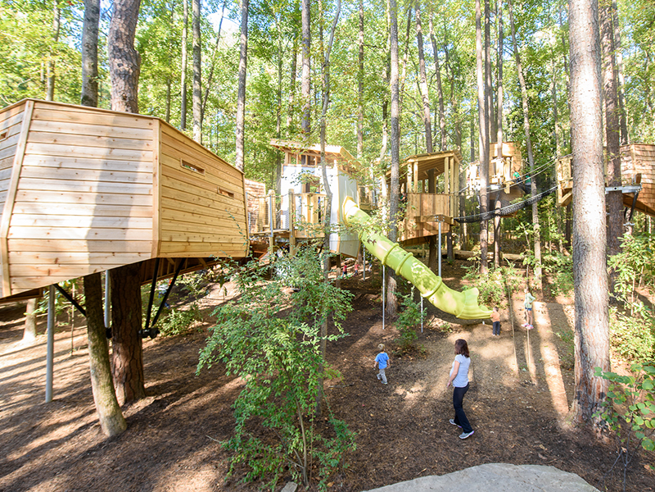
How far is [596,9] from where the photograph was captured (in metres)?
4.83

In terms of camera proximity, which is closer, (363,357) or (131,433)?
(131,433)

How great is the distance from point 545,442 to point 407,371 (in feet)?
9.37

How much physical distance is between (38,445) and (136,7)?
7.09 m

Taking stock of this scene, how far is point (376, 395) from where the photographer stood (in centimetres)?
597

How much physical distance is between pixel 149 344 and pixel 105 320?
395 cm

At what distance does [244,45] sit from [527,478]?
43.8 feet

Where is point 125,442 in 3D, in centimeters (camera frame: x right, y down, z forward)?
(-306, 296, 434)

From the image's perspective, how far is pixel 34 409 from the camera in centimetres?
507

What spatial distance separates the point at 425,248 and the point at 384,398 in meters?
11.2

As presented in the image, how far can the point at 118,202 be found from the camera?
10.6 feet

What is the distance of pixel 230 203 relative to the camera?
17.6 feet

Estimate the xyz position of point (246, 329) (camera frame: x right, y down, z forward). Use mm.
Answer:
(-892, 906, 3179)

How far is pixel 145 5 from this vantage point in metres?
14.7

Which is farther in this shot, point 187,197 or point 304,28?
point 304,28

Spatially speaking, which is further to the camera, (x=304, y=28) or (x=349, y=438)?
(x=304, y=28)

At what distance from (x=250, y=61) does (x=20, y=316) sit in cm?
2072

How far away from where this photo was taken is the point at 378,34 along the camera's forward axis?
63.6 ft

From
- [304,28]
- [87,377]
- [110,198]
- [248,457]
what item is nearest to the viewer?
[110,198]

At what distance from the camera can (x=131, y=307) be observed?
5.18 meters

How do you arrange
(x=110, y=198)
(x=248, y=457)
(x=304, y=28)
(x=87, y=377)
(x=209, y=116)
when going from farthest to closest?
(x=209, y=116)
(x=304, y=28)
(x=87, y=377)
(x=248, y=457)
(x=110, y=198)

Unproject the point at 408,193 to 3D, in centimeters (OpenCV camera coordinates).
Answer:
(312, -203, 1151)

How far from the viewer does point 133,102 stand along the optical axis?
16.3 feet
